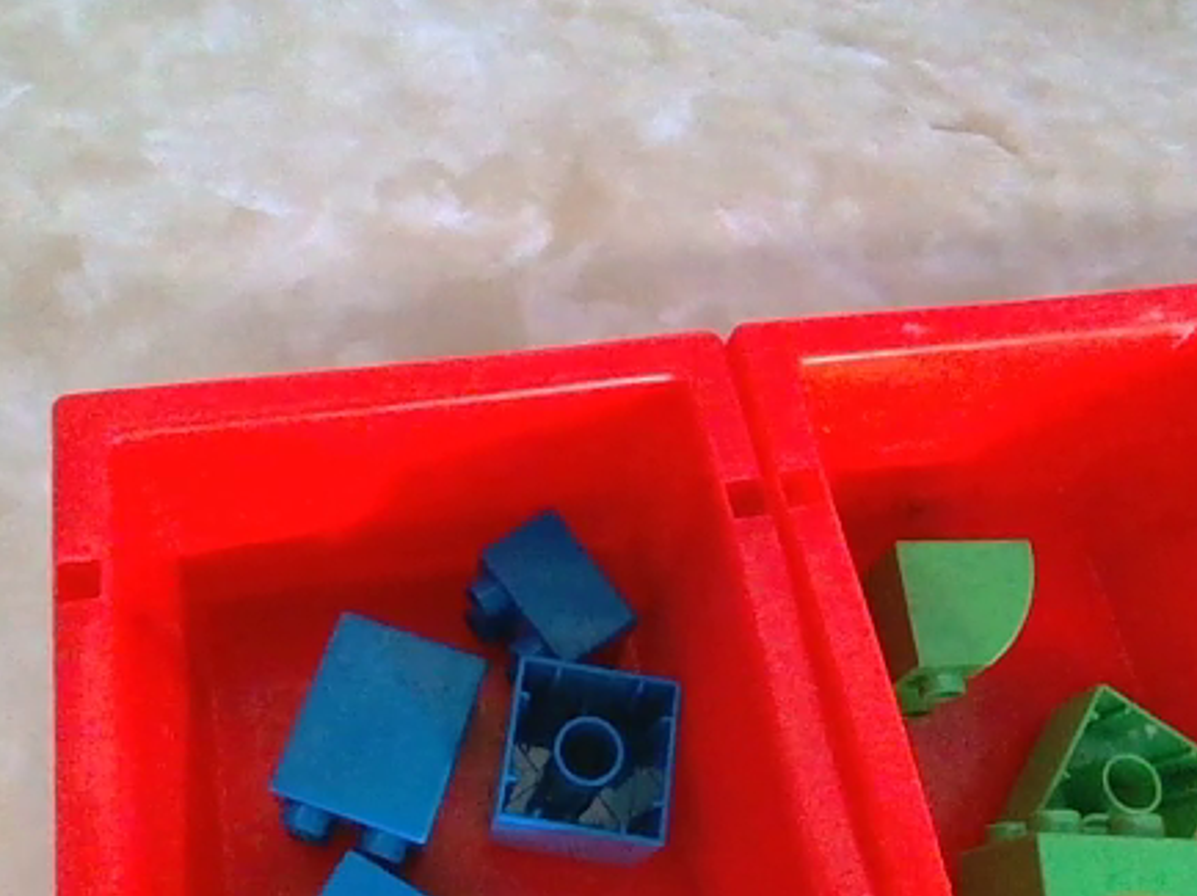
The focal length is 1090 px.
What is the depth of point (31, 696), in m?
0.243
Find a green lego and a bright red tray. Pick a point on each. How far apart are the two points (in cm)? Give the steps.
Green lego: pixel (950, 599), depth ≈ 23.3 cm
Bright red tray: pixel (1184, 448), depth ≈ 23.7 cm
Gap in the image plane ≈ 6.3 cm
Depth gap = 23.7 - 23.3 = 0.4 cm
Total distance = √(gap in the image plane² + depth gap²) = √(6.3² + 0.4²) = 6.3 cm
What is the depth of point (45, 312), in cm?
28.2
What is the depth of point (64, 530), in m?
0.176
